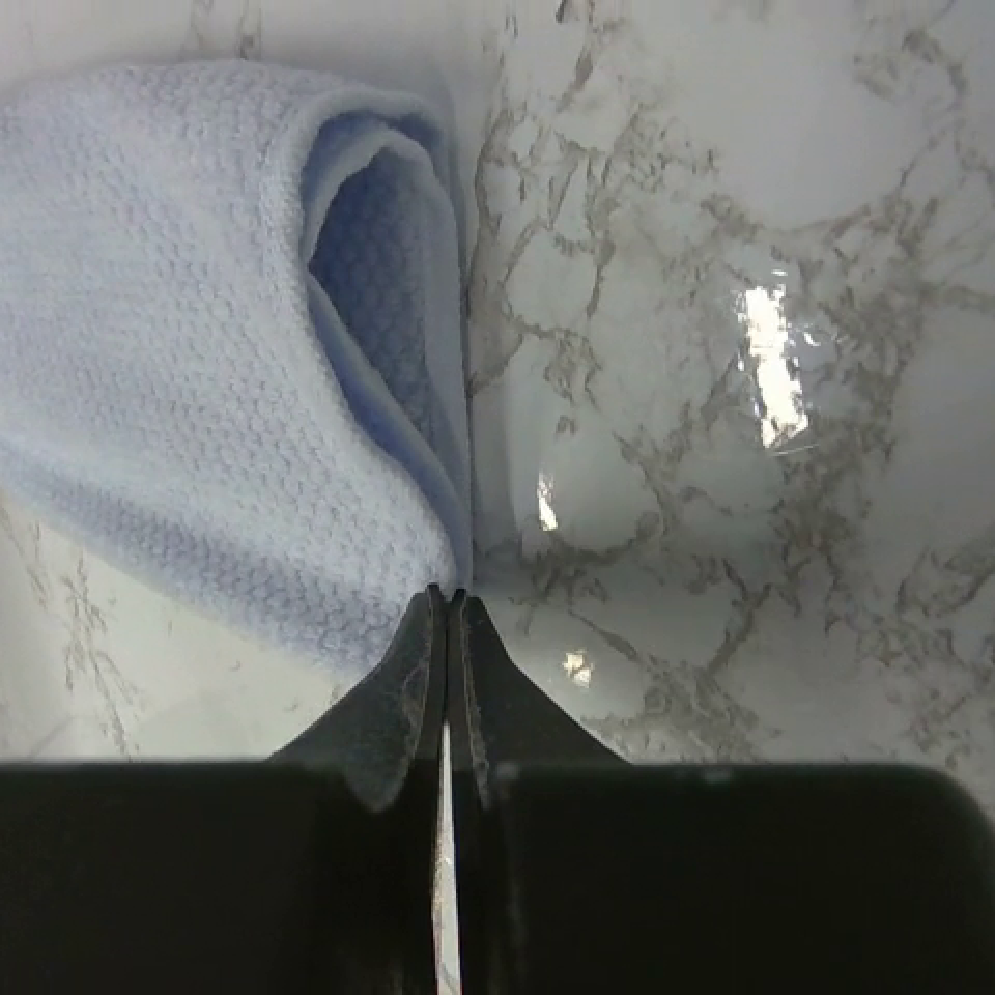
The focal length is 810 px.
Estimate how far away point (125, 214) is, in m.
0.171
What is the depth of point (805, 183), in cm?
10.0
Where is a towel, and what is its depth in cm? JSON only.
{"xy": [171, 278], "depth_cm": 17.0}
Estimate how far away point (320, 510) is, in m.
0.163
